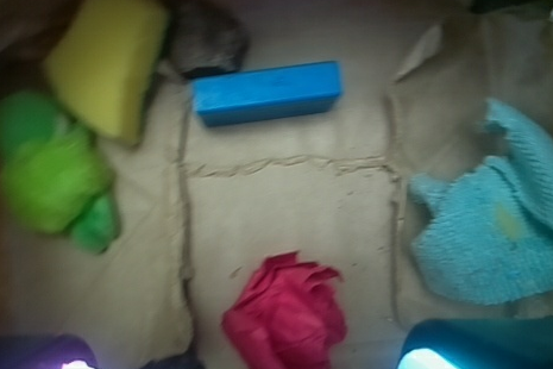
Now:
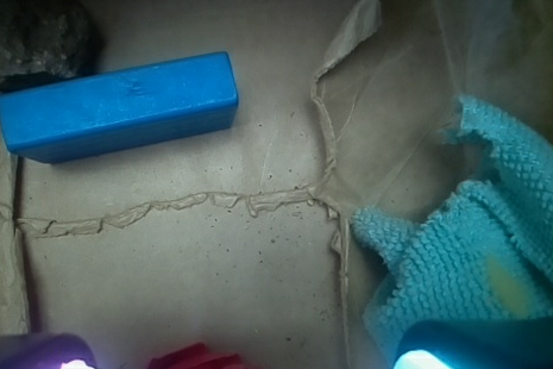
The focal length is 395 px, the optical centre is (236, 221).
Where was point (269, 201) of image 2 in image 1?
[350, 165]
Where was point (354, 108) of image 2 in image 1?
[418, 104]
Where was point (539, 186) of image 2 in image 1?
[532, 158]
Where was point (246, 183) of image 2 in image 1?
[335, 151]
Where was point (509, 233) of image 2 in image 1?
[514, 190]
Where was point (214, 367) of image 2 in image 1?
[307, 266]
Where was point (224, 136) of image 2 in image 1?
[323, 117]
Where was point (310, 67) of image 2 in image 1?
[389, 72]
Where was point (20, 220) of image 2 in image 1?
[183, 163]
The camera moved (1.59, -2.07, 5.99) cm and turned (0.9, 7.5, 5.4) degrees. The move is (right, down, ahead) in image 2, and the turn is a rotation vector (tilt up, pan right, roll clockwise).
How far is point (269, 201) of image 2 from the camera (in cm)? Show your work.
Same point in image 1: (350, 165)
Lens distortion: small
Without the rotation = (350, 165) rotated by (-0.9, -7.5, -5.4) degrees = (290, 165)
Shift in y = 165 - 201 = -36 px
Pixels from centre = 165 - 221 = -56 px
Depth = (focal length * move down - pixels from centre * move ahead) / shift = (395 * (-2.07) - (-56) * 5.99) / (-36) = (-817.65 - (-335.44)) / (-36) = -482.21 / (-36) = 13.4 cm
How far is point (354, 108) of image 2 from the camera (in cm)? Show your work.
Same point in image 1: (418, 104)
Lens distortion: small
Without the rotation = (418, 104) rotated by (-0.9, -7.5, -5.4) degrees = (347, 103)
Shift in x = 347 - 354 = -7 px, too small to triangulate
Depth: about 12.4 cm
